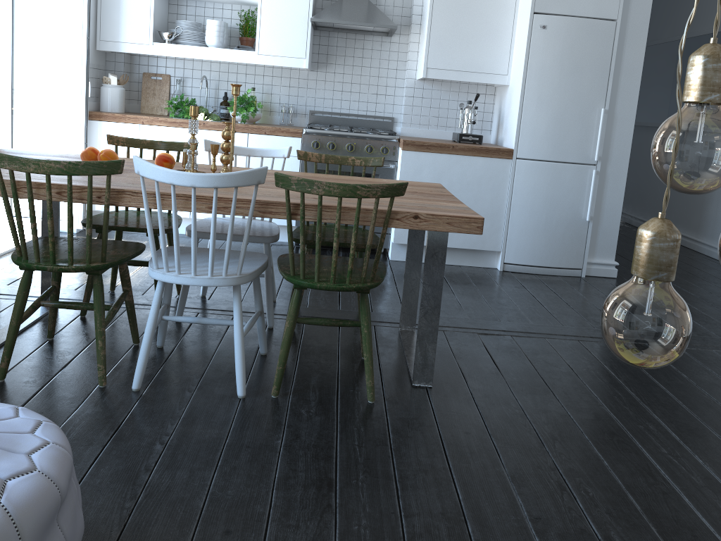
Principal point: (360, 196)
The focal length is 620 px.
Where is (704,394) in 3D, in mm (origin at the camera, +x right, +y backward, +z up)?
(1449, -2612, -835)

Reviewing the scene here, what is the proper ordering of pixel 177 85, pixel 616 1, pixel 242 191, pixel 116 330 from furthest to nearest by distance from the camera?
pixel 177 85
pixel 616 1
pixel 116 330
pixel 242 191

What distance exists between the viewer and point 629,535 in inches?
65.0

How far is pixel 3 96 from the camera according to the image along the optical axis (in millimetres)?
4313

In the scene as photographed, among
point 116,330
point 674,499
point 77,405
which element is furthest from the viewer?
point 116,330

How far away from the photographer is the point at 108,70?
16.0ft

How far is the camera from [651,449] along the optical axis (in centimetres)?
212

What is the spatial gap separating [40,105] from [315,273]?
12.7 meters

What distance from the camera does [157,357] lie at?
2.51 metres

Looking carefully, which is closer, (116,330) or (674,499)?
(674,499)

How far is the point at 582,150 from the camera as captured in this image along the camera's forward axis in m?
4.33

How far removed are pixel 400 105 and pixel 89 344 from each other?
10.6 feet

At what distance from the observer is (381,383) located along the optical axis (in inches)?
98.4

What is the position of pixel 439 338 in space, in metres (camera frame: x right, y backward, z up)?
(0.38, -3.01, -0.69)

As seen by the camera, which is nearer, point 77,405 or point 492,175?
point 77,405

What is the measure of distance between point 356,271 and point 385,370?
19.0 inches

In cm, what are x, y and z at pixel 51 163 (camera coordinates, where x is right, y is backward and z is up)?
(-102, -204, 11)

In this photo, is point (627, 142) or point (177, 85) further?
point (177, 85)

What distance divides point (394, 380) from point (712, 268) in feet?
12.7

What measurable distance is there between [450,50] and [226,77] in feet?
5.97

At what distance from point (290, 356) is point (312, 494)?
0.95m

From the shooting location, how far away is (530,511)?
1720 mm

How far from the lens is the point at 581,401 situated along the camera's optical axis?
2.45 meters
